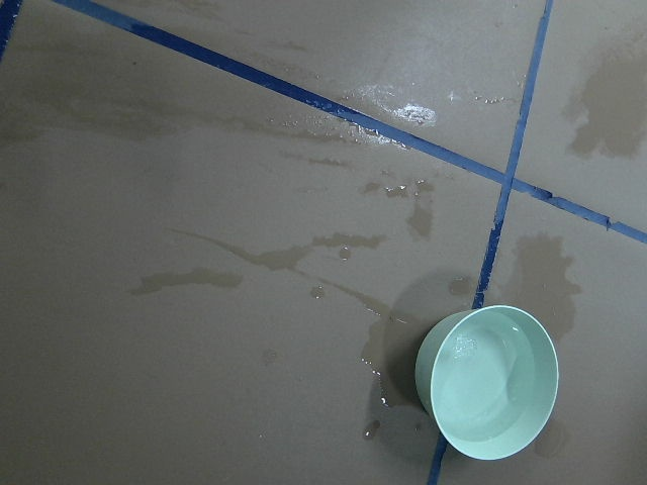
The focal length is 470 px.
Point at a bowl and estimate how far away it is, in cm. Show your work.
Location: (486, 363)
Edge pixels: (474, 310), (503, 457)
Apparent size = √((503 − 474)² + (457 − 310)²) = 150 px
Actual size ≈ 11.7 cm
Distance from the camera = focal length × actual size / apparent size = 470 × 11.7 / 150 = 36.7 cm
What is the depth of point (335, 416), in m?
0.37
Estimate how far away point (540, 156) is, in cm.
43.3
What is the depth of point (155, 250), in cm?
32.5
